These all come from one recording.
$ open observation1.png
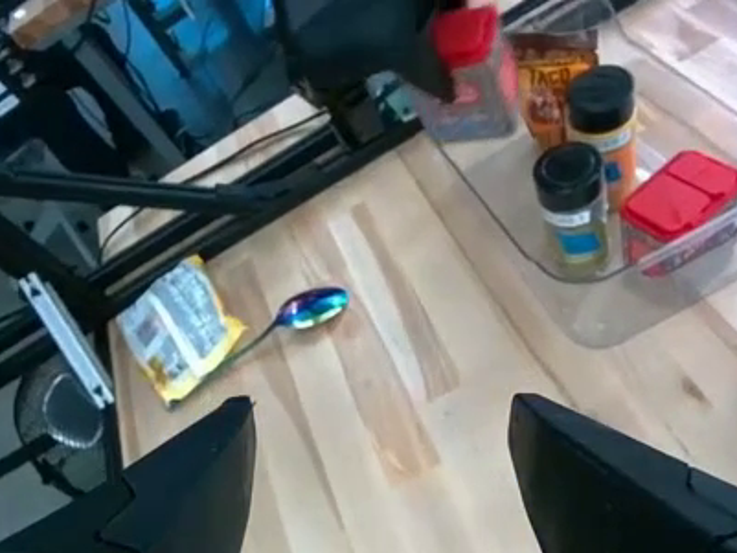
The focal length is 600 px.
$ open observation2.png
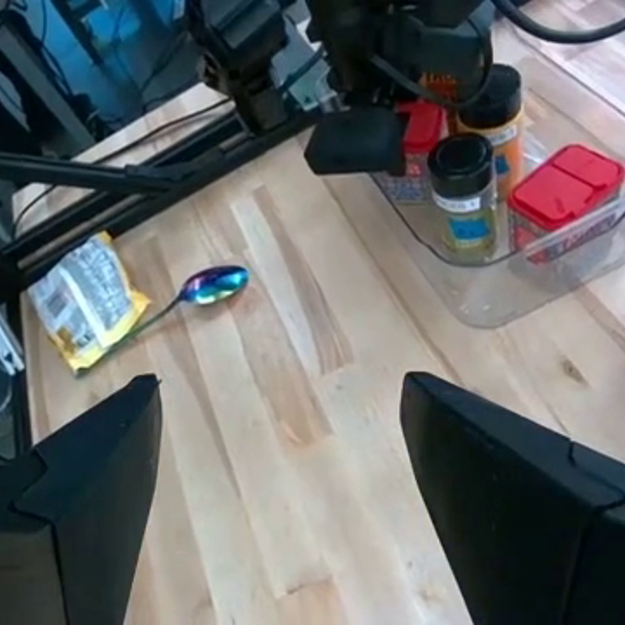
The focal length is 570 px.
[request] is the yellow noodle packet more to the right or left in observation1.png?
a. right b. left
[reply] b.
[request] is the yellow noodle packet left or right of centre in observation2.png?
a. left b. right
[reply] a.
